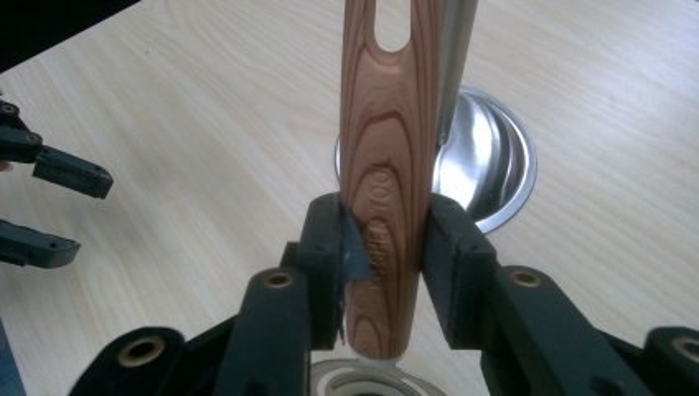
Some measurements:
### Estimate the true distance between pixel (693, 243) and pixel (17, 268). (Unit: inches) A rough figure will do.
approx. 18 in

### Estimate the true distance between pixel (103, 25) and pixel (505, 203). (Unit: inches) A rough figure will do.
approx. 18 in

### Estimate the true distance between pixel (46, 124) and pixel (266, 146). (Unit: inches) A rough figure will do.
approx. 9 in

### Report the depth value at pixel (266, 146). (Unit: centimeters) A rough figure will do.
approx. 29 cm

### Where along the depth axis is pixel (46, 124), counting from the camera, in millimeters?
approx. 334 mm

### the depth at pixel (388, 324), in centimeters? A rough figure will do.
approx. 10 cm

